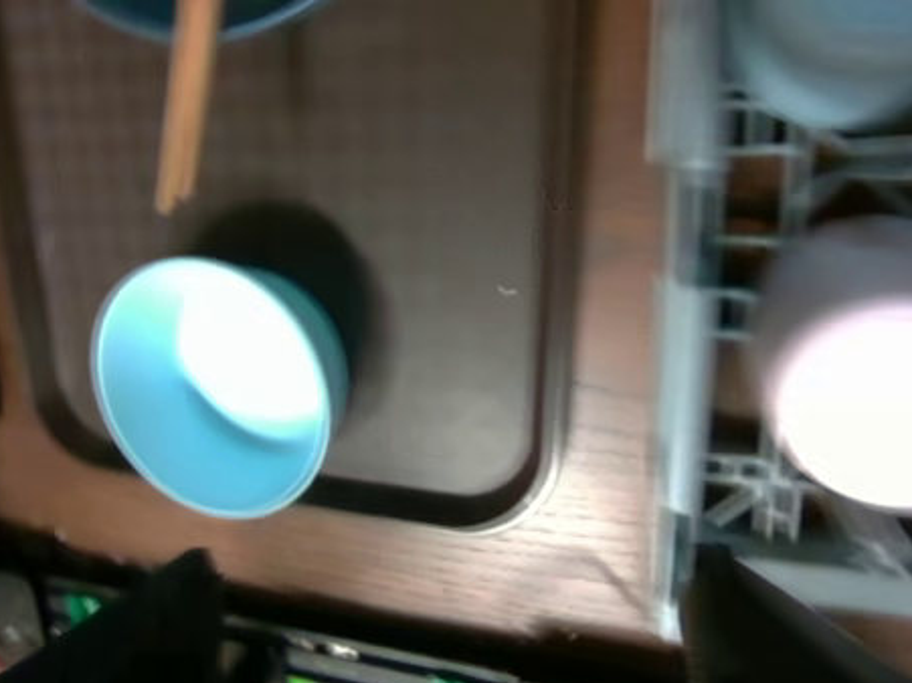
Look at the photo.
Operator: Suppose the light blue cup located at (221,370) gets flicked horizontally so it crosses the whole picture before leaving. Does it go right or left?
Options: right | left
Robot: right
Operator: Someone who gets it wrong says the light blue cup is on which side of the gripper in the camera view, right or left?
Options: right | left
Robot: right
